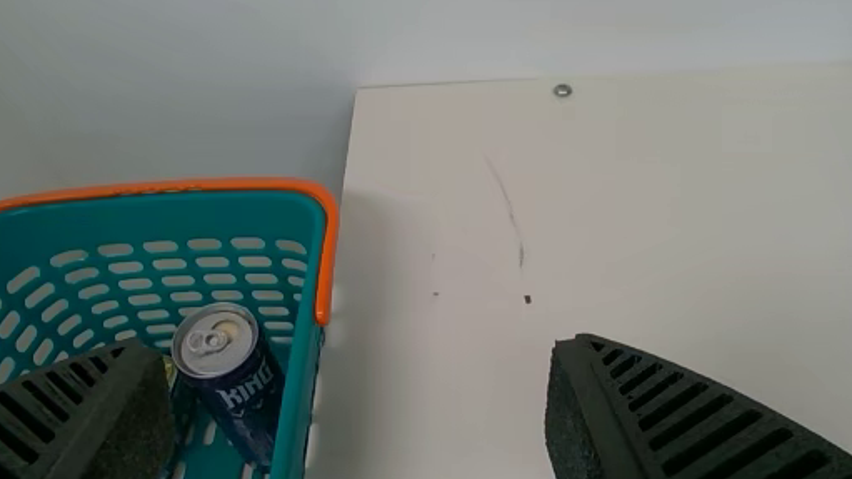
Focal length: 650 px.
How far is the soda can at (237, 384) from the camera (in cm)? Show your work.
Physical size ≈ 5.3 cm
Edges: (208, 408), (272, 356)
Apparent size = sqrt((272 - 208)^2 + (408 - 356)^2) = 82 px
Depth = focal length * physical size / apparent size = 650 * 5.3 / 82 = 42.0 cm
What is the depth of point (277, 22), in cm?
51.1
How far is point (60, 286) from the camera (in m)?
0.50
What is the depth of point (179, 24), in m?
0.52
